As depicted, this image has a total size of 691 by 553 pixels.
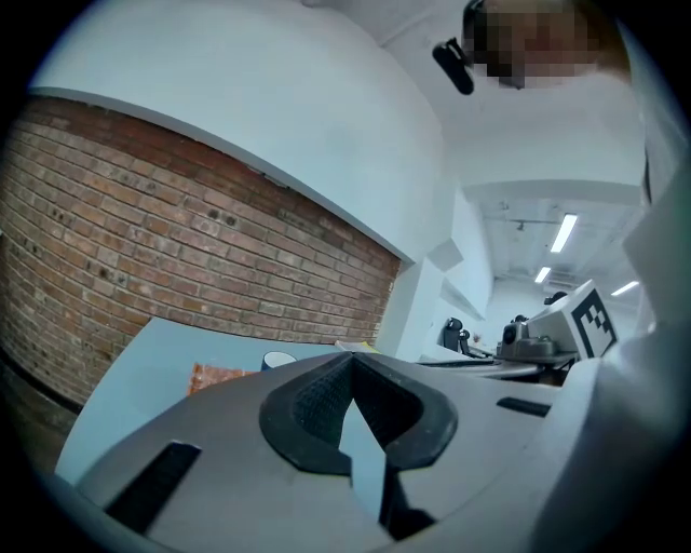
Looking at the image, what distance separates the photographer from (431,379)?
6.5cm

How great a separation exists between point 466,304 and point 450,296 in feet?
2.238

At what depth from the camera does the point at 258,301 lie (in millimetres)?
630

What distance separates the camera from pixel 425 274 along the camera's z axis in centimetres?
107.6

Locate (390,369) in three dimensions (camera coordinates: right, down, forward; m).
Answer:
(0.022, 0.051, 0.080)

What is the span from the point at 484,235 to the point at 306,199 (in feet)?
11.093

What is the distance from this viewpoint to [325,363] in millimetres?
90

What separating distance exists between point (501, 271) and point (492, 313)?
117.3cm

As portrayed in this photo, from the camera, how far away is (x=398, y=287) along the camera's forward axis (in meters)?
1.130

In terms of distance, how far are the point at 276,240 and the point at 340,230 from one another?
33.1 cm

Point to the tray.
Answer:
(221, 378)

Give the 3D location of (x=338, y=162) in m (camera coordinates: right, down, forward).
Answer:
(-0.046, -0.486, 0.618)

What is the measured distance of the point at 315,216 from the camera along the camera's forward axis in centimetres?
73.8

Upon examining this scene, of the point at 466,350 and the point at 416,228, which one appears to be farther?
the point at 466,350

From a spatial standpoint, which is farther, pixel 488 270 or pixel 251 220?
pixel 488 270

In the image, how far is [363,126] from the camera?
0.665 m

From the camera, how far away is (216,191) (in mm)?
471

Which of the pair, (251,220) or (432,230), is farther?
(432,230)
